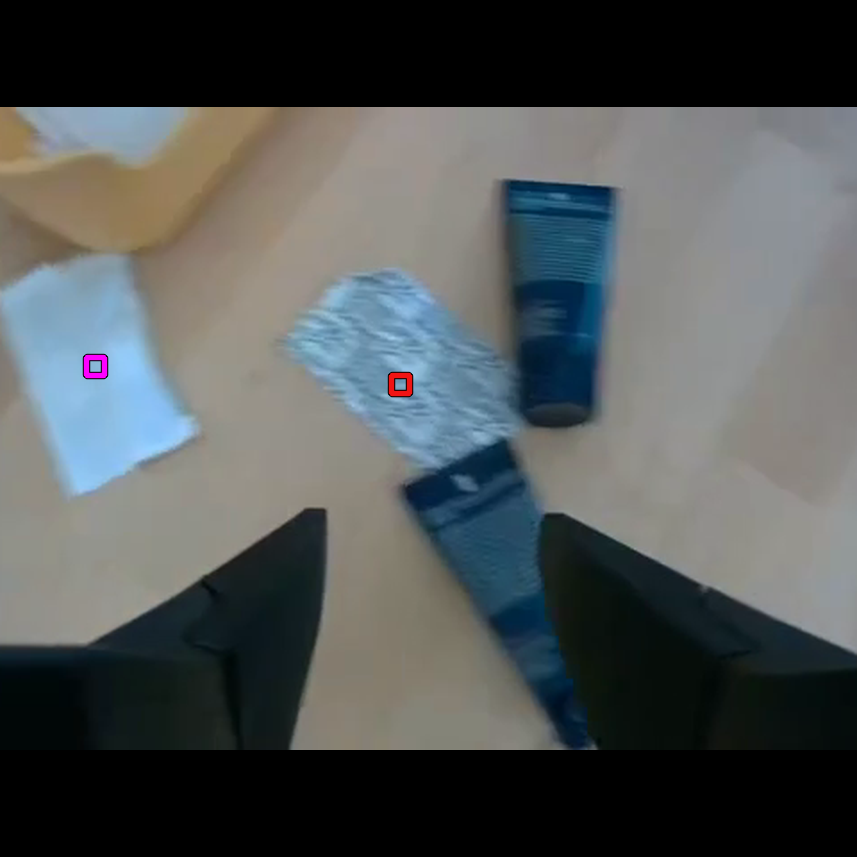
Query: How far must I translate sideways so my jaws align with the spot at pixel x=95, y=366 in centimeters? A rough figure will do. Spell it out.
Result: Twelve centimetres left.
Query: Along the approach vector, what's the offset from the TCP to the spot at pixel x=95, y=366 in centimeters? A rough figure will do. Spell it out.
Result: Twelve centimetres.
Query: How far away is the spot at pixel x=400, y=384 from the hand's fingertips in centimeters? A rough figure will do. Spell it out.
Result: Twelve centimetres.
